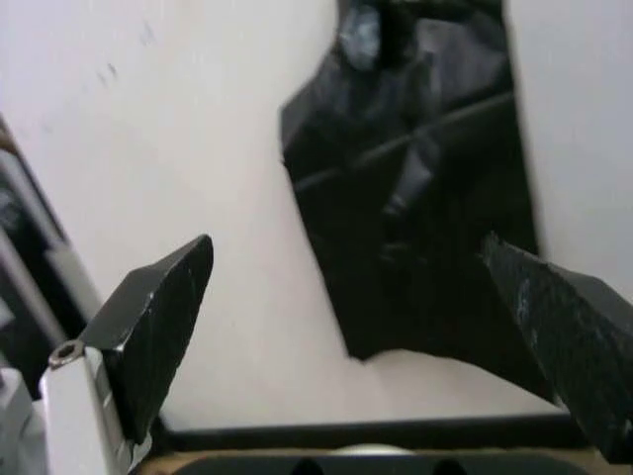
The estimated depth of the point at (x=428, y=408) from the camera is 22.7 inches.
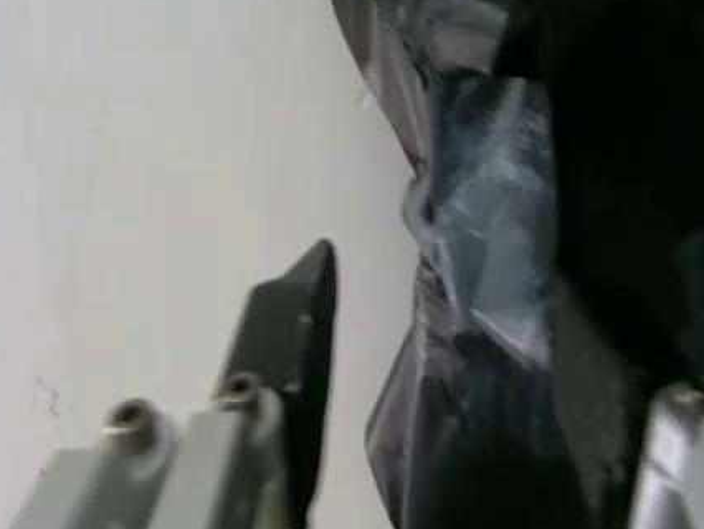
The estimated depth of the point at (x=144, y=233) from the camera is 10.5 inches.
